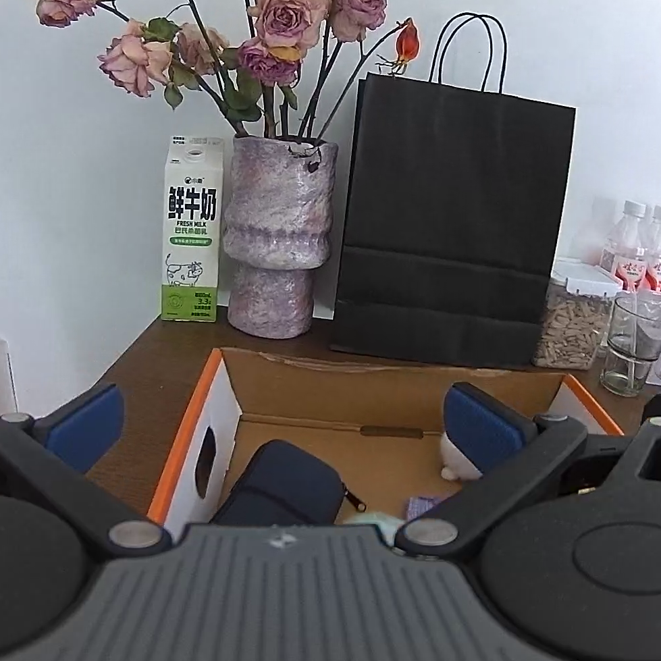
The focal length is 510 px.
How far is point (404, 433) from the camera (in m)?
0.427
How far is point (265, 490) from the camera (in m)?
0.293
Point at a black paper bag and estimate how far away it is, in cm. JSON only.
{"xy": [456, 175], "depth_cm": 53.9}
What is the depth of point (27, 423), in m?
0.094
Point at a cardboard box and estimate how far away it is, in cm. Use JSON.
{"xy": [373, 422], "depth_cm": 43.3}
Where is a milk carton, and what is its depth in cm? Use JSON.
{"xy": [193, 165], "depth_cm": 58.9}
